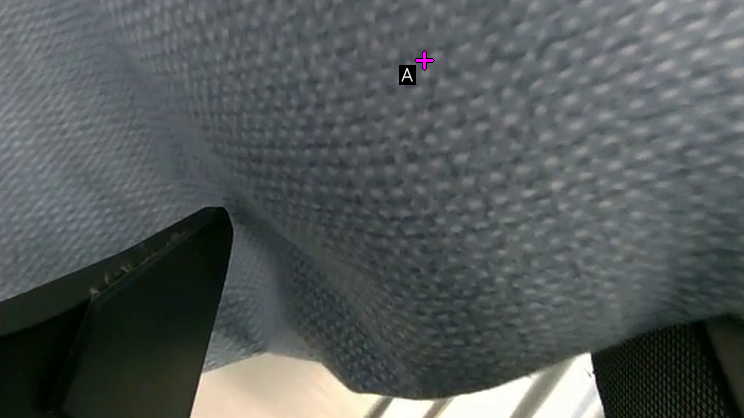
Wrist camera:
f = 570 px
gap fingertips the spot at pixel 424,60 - 7.8 cm
